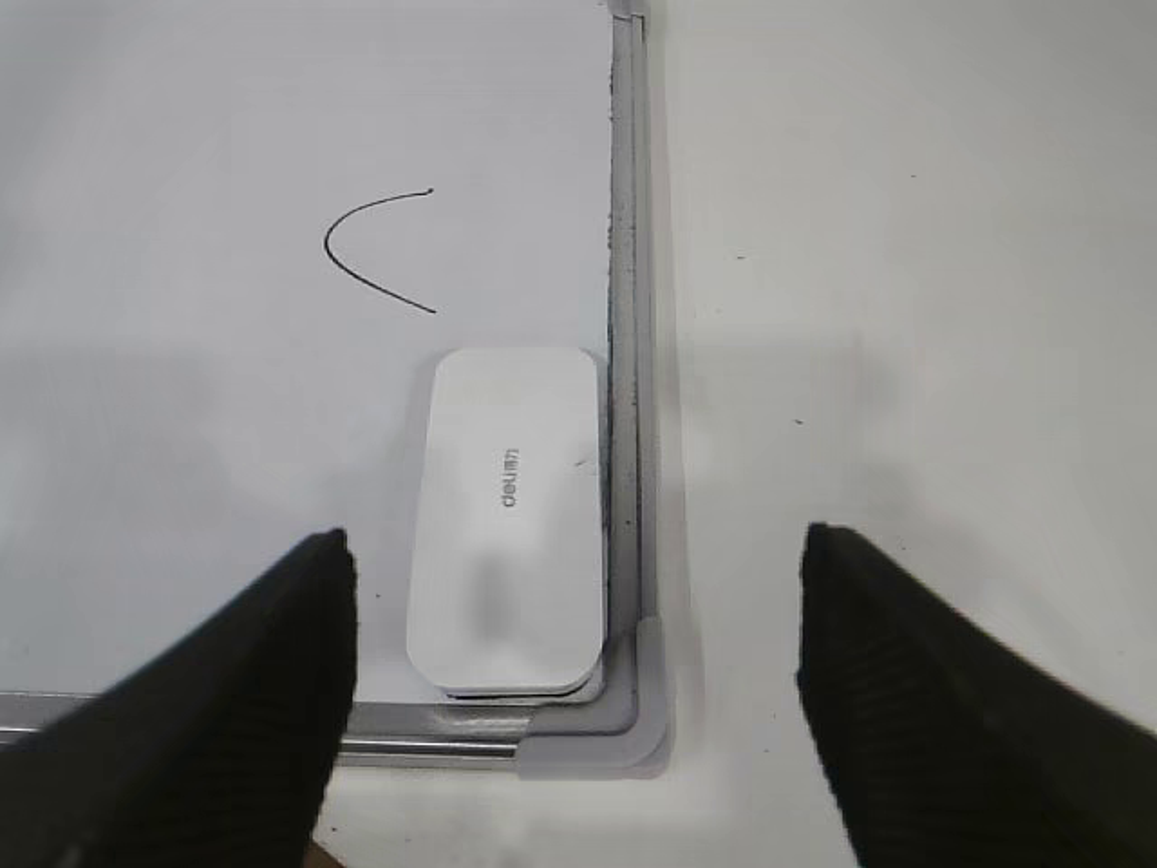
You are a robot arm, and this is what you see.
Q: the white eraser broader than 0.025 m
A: yes
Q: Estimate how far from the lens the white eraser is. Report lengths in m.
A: Roughly 0.279 m from the viewpoint.
